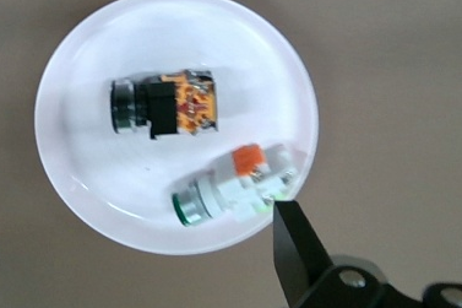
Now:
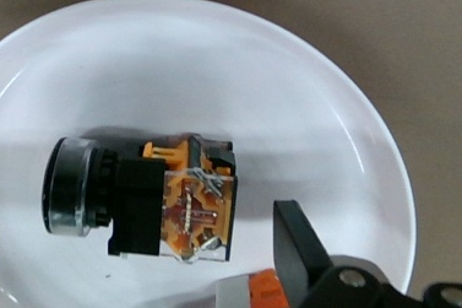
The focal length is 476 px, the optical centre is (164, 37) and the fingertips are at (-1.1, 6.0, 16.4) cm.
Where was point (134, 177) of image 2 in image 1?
[158, 91]
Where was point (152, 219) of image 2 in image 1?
[171, 113]
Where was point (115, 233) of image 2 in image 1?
[153, 125]
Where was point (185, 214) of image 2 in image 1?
[190, 108]
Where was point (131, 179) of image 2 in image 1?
[157, 92]
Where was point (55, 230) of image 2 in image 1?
[119, 130]
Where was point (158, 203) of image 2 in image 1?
[173, 102]
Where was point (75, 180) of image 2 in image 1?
[127, 101]
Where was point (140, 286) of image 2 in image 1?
[167, 171]
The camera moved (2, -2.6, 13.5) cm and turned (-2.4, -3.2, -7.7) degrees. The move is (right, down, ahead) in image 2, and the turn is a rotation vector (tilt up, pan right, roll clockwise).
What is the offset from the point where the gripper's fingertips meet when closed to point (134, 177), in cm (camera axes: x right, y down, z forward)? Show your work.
Same point in image 1: (158, 91)
Lens distortion: small
With the camera's turn undone = (158, 91) rotated by (2.4, 3.2, 7.7) degrees = (179, 71)
Parallax in y = 71 - 177 = -106 px
Pixels from centre = 71 - 37 = 34 px
Depth = (focal length × move down - pixels from centre × move ahead) / parallax = (476 × (-2.6) - 34 × 13.5) / (-106) = (-1237.6 - 459) / (-106) = -1696.6 / (-106) = 16.0 cm
Right of the camera = (x - centre x) × depth / focal length = (134 - 164) × 16.0 / 476 = -1.0 cm
Down from the camera = (y - centre y) × depth / focal length = (177 - 37) × 16.0 / 476 = 4.7 cm
From the fingertips = (right, down, depth) - fingertips = (-1.0, 4.7, 16.0) - (-1.1, 6.0, 16.4) = (0.1, -1.3, -0.4) cm
If I closed now, would that point be between the fingertips? maybe
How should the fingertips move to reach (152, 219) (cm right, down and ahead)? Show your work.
Same point in image 1: (171, 113)
Lens distortion: small
With the camera's turn undone = (171, 113) rotated by (2.4, 3.2, 7.7) degrees = (189, 95)
Parallax in y = 95 - 219 = -124 px
Pixels from centre = 95 - 37 = 58 px
Depth = (focal length × move down - pixels from centre × move ahead) / parallax = (476 × (-2.6) - 58 × 13.5) / (-124) = (-1237.6 - 783) / (-124) = -2020.6 / (-124) = 16.3 cm
Right of the camera = (x - centre x) × depth / focal length = (152 - 164) × 16.3 / 476 = -0.4 cm
Down from the camera = (y - centre y) × depth / focal length = (219 - 37) × 16.3 / 476 = 6.2 cm
From the fingertips = (right, down, depth) - fingertips = (-0.4, 6.2, 16.3) - (-1.1, 6.0, 16.4) = (0.7, 0.2, -0.1) cm
If I closed now, would that point be between the fingertips? yes
